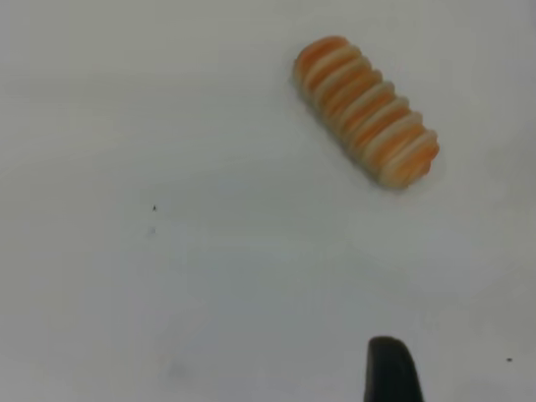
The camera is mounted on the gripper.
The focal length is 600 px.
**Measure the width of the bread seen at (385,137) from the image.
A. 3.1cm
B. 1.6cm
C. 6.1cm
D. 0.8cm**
C

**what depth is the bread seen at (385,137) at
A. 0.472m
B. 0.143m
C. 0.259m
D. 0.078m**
A

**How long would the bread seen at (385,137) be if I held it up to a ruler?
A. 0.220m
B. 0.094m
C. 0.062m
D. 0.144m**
D

